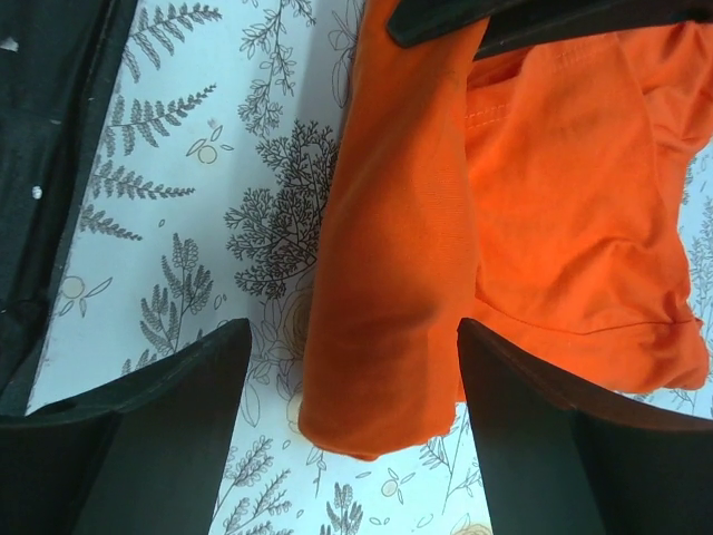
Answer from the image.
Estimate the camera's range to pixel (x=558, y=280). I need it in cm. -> ~24.6 centimeters.
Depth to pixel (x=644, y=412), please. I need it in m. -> ~0.072 meters.
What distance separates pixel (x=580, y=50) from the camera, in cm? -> ~23.3 centimeters.
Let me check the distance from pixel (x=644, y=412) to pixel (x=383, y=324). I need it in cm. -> ~8.9 centimeters.
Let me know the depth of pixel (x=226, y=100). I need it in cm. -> ~18.0 centimeters.
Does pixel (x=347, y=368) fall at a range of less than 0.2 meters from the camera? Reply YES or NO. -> YES.
